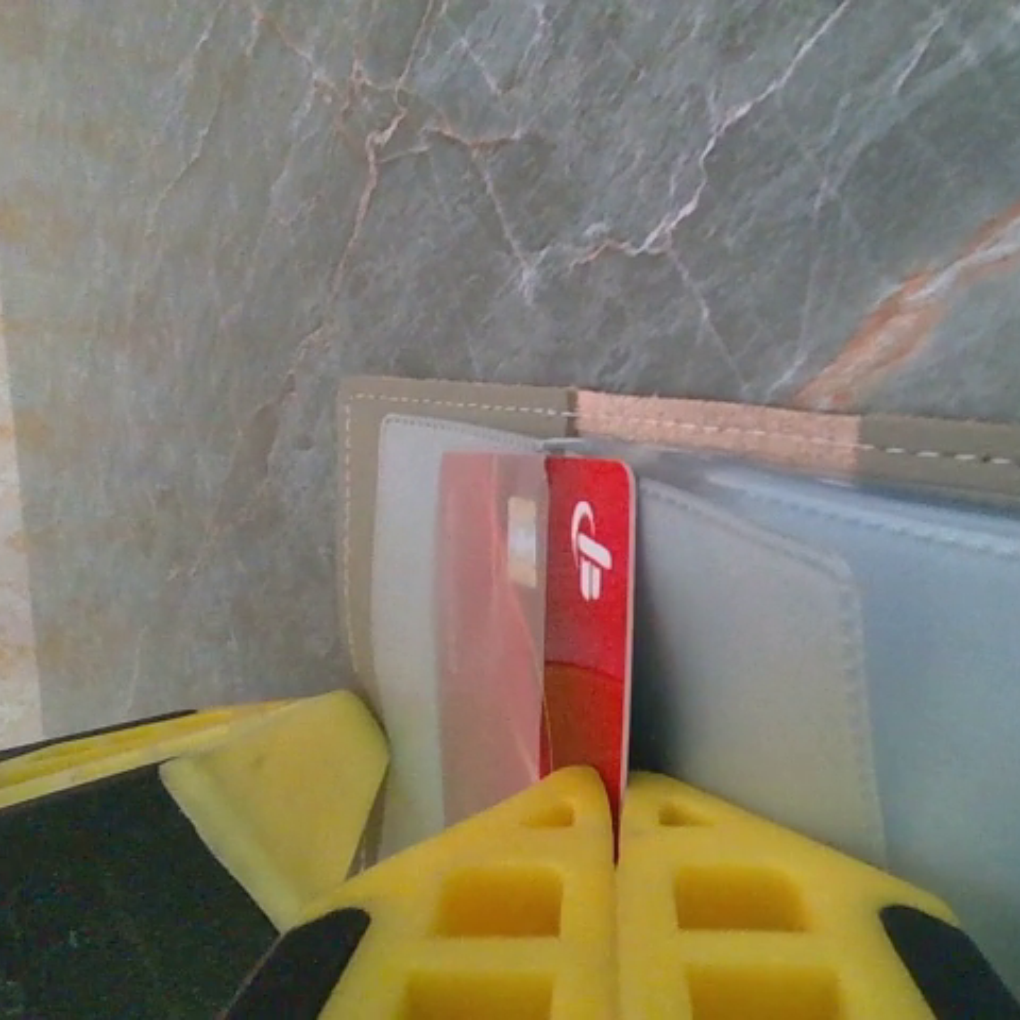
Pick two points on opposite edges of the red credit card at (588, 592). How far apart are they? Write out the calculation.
Actual size ≈ 3.5 cm
Edge pixels: (585, 763), (591, 459)
Size in the image = sqrt((591 - 585)^2 + (763 - 459)^2) = 304 px
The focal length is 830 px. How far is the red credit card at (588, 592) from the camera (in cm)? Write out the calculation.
Depth = focal length * actual size / size in the image = 830 * 3.5 / 304 = 9.6 cm
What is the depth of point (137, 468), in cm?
28.0
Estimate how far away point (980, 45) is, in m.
0.070
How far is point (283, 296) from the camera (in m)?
0.181
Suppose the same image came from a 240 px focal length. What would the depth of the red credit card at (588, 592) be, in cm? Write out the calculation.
Depth = focal length * actual size / size in the image = 240 * 3.5 / 304 = 2.8 cm
